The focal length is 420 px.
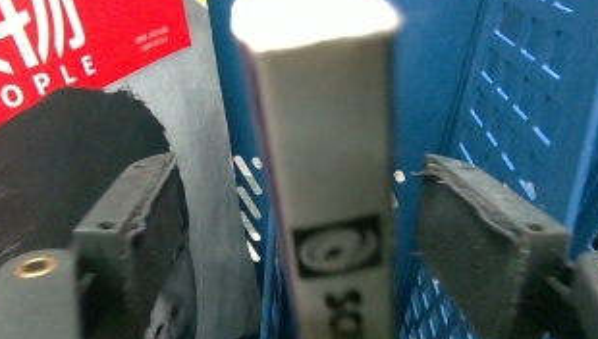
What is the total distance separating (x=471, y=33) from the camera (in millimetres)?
200

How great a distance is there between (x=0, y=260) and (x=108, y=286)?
0.205ft

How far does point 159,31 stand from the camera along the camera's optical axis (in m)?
0.162

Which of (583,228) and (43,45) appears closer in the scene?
(43,45)

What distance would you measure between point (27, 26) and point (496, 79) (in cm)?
17.0

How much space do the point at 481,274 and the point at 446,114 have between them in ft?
0.509

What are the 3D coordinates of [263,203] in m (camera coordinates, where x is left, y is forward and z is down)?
(0.022, 0.254, 0.020)

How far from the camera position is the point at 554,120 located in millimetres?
133

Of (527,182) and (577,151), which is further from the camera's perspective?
(527,182)

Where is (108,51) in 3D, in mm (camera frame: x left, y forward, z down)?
(66, 138, -41)

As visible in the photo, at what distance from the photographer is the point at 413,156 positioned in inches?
9.26

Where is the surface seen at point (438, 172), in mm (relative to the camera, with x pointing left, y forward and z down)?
(-30, 93, 1)

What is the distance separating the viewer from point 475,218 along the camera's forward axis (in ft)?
0.262

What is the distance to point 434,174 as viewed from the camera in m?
0.093

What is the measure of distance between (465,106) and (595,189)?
0.308ft

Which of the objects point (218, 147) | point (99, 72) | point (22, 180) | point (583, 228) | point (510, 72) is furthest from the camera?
point (583, 228)

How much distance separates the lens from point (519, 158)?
0.151 metres

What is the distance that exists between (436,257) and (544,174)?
0.207ft

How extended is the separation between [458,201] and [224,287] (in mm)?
163

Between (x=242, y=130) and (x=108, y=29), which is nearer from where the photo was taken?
(x=108, y=29)

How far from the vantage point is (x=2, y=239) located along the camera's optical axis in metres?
0.106

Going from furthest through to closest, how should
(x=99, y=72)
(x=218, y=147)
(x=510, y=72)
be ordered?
(x=218, y=147)
(x=510, y=72)
(x=99, y=72)

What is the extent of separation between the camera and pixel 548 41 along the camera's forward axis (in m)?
0.141
